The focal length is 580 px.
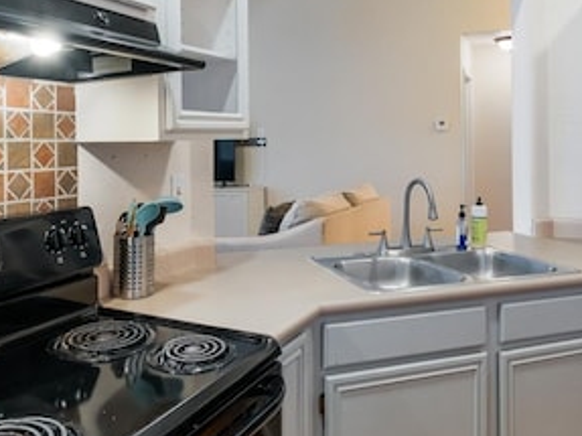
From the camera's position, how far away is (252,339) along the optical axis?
1.37 meters

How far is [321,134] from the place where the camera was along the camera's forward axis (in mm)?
5678

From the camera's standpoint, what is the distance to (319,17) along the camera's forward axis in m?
5.54

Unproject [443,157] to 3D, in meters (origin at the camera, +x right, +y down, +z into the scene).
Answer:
(1.38, -0.57, 5.17)

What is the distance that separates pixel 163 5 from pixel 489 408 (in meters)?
1.56

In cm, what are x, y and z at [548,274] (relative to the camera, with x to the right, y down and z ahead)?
(87, 18, 196)

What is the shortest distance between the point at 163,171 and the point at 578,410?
161 centimetres

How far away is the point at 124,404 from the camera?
3.49ft

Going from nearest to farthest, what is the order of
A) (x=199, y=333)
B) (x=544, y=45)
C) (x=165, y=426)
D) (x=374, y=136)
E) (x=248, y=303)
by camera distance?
(x=165, y=426)
(x=199, y=333)
(x=248, y=303)
(x=544, y=45)
(x=374, y=136)

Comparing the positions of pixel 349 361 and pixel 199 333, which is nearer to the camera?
pixel 199 333

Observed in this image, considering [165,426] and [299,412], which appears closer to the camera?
[165,426]

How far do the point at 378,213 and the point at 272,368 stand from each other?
3396 millimetres

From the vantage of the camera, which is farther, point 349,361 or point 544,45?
point 544,45

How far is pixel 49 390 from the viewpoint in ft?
3.71

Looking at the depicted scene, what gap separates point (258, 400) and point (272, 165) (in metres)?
4.76

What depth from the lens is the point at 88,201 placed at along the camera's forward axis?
1.70m

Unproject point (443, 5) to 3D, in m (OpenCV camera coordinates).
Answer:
(1.40, -1.97, 5.07)

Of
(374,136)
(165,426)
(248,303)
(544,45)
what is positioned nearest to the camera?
(165,426)

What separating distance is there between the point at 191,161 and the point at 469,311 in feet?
3.50

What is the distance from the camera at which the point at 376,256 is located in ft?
7.48

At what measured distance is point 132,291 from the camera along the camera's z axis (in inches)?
67.2

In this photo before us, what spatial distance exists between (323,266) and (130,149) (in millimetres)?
818

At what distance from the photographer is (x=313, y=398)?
1.66 m
